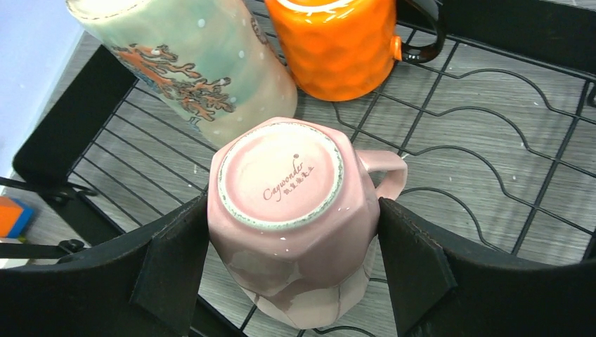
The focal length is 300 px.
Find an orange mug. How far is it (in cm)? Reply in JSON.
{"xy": [342, 48], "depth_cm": 19.1}
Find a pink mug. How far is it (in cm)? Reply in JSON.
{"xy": [292, 208], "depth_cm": 10.6}
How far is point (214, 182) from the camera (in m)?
0.118
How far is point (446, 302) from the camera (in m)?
0.080
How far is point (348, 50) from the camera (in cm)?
19.3
